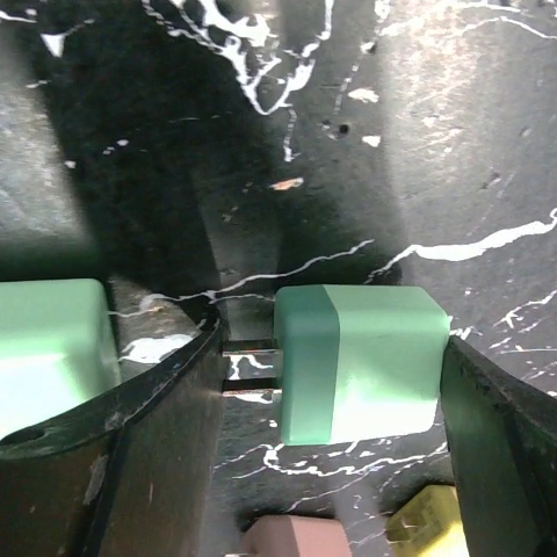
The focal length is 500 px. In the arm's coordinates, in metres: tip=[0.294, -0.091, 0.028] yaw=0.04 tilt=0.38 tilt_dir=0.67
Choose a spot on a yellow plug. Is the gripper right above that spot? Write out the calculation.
Yellow plug: pixel (425, 530)
Going straight down, the gripper lands at: (331, 342)
Gap right in the image ≈ 0.045 m
Gap up in the image ≈ -0.138 m
Image right, in the arm's axes = (cos(yaw), sin(yaw)) = (cos(0.04), sin(0.04)) = (0.999, 0.040)
Image up, in the arm's axes = (-sin(yaw), cos(yaw)) = (-0.040, 0.999)
Move = gap right × image right + gap up × image up = 0.045 × (0.999, 0.040) + (-0.138) × (-0.040, 0.999) = (0.050, -0.136) m
New position = tip + move = (0.294, -0.091) + (0.050, -0.136) = (0.344, -0.227) m
Length of the move = √(0.050² + (-0.136)²) = 0.145 m
Lined up (within 0.02 m)? 0.145 ≥ 0.02, so no
